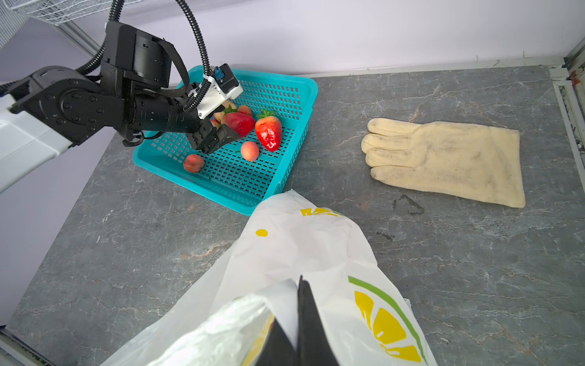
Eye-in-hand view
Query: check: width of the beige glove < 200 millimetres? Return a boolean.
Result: True
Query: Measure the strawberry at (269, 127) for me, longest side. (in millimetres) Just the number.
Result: 84
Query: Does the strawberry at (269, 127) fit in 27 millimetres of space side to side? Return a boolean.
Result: False
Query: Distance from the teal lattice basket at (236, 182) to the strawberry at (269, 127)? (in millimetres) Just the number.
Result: 137
